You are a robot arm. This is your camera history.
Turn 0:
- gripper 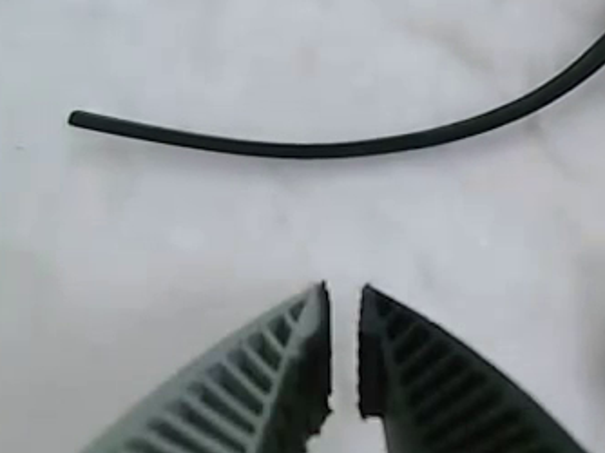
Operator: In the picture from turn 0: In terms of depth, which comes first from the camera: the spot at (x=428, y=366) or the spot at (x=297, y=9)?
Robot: The spot at (x=428, y=366)
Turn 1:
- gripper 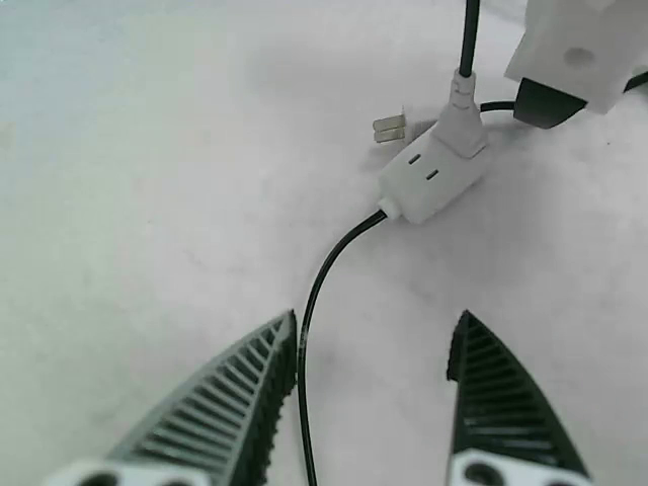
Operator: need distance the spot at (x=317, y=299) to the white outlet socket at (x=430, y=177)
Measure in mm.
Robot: 76 mm
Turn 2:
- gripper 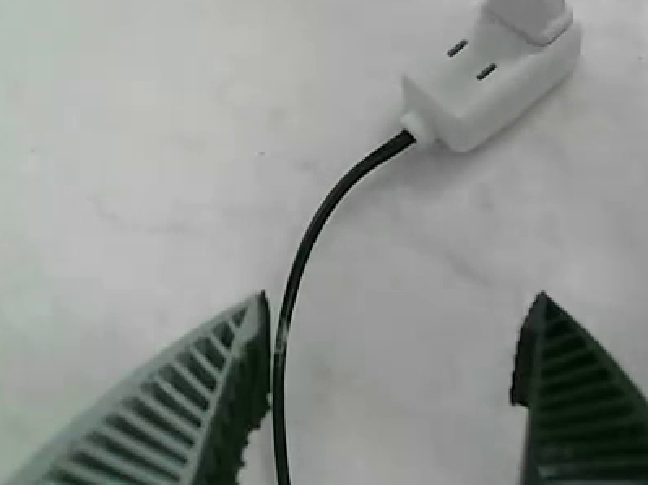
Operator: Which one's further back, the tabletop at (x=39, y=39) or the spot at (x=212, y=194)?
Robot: The tabletop at (x=39, y=39)
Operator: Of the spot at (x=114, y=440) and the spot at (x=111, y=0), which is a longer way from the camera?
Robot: The spot at (x=111, y=0)
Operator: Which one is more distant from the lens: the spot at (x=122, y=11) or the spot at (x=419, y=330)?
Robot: The spot at (x=122, y=11)
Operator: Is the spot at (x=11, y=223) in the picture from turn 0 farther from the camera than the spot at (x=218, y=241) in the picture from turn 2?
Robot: No
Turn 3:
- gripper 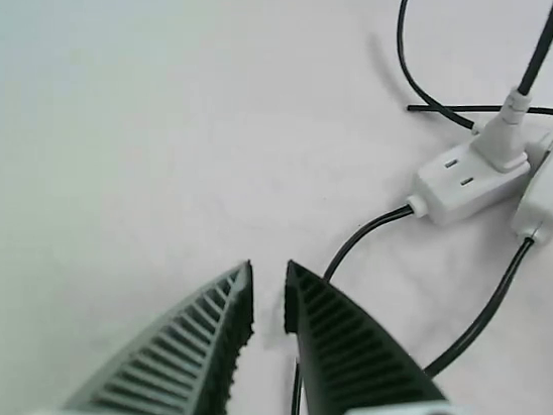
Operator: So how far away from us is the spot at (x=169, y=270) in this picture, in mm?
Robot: 231 mm
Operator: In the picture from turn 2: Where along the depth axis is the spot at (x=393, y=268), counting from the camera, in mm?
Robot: 207 mm
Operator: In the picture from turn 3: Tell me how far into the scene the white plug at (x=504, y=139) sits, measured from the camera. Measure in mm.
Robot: 198 mm
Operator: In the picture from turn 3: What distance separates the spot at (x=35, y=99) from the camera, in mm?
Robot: 316 mm
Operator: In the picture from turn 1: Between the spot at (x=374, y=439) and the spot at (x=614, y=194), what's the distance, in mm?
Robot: 145 mm
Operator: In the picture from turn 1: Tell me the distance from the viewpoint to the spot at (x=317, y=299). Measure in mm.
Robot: 211 mm
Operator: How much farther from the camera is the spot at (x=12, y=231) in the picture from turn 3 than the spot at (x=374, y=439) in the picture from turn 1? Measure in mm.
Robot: 80 mm
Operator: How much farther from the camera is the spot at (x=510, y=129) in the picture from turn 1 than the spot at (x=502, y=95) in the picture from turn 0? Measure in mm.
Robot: 53 mm
